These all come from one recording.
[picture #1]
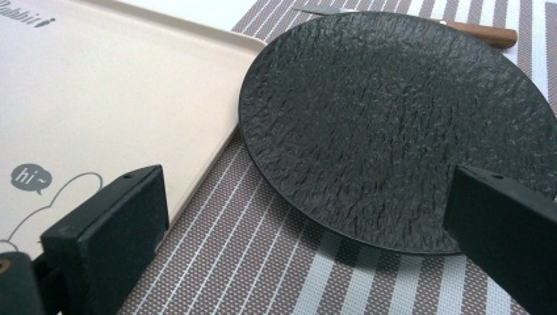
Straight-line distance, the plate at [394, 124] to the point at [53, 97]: 0.272 m.
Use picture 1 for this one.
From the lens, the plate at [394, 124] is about 0.204 m away.
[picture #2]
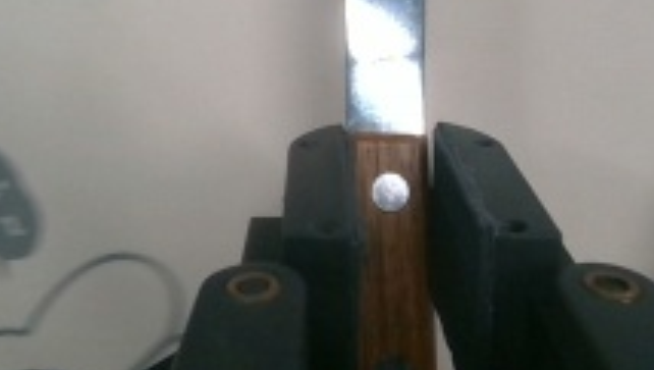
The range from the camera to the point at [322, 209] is 0.079 m.
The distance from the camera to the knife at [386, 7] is 0.094 m.
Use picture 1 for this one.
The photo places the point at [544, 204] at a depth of 0.066 m.
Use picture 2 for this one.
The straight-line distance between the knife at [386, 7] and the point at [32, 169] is 0.095 m.
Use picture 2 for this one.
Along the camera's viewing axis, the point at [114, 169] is 0.147 m out.
